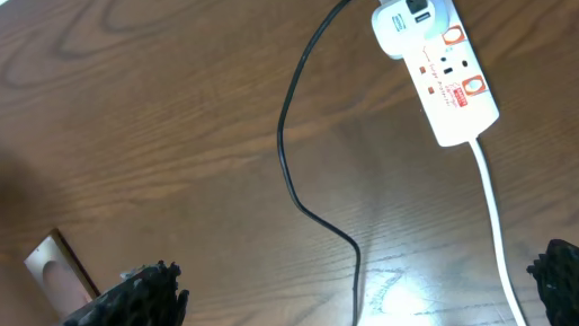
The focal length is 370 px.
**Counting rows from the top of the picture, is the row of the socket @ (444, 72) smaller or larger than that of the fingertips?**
smaller

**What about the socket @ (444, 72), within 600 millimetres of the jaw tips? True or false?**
true

